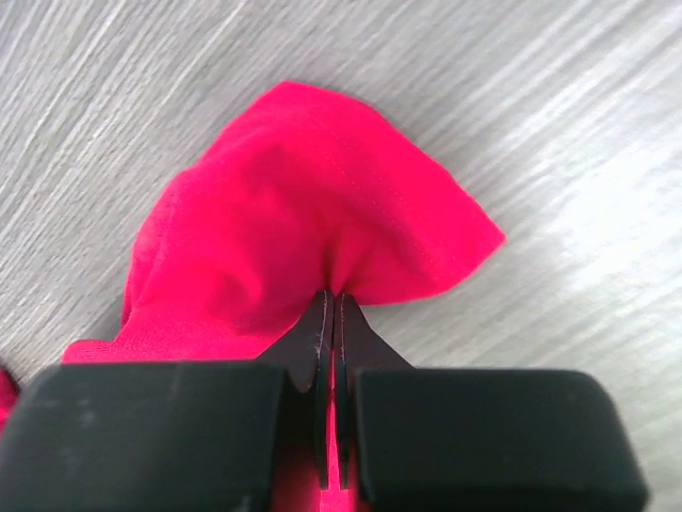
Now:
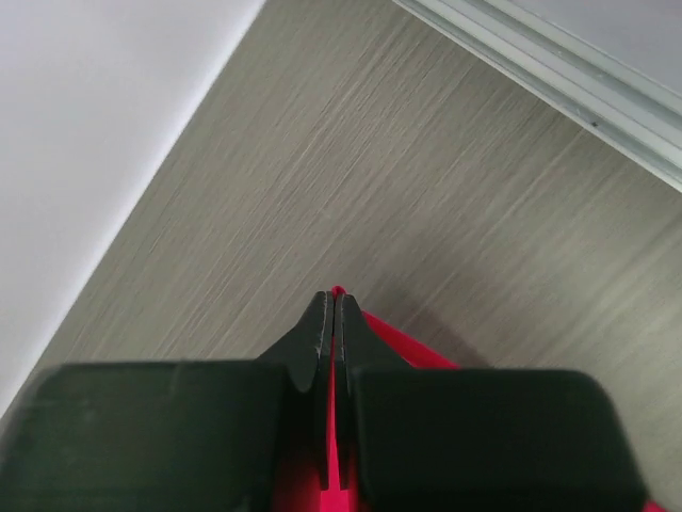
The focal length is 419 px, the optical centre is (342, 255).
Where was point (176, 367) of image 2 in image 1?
on the gripper
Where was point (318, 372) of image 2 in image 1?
on the gripper
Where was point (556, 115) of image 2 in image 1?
out of view
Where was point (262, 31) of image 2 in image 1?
out of view
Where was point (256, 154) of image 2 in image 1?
out of view
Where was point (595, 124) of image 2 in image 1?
out of view
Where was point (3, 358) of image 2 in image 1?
out of view
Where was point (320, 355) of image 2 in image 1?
on the gripper
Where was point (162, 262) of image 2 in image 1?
out of view
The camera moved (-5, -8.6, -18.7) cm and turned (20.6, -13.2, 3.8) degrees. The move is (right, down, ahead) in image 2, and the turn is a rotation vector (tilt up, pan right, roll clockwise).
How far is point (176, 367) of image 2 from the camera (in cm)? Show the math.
Match in image 1: it moves with the camera, so can't triangulate
Estimated depth: about 3.6 cm
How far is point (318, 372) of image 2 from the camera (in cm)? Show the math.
Match in image 1: it moves with the camera, so can't triangulate
Estimated depth: about 8.1 cm
